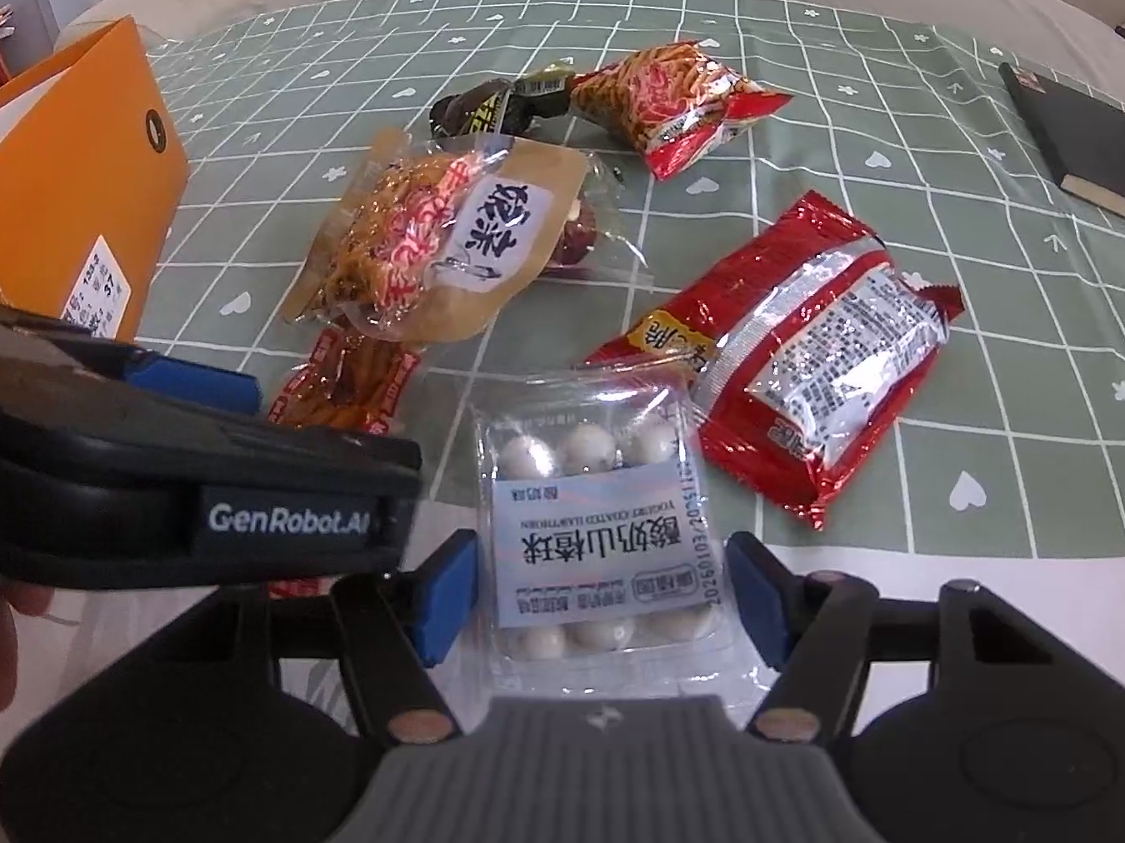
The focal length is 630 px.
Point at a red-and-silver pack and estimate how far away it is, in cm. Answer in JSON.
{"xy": [812, 343], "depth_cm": 17.8}
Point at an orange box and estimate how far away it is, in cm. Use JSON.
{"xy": [98, 207], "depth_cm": 19.5}
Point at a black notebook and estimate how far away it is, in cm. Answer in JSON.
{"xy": [1098, 155], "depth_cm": 30.5}
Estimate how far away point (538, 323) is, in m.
0.219
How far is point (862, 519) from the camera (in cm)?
17.0
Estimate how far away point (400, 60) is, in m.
0.389
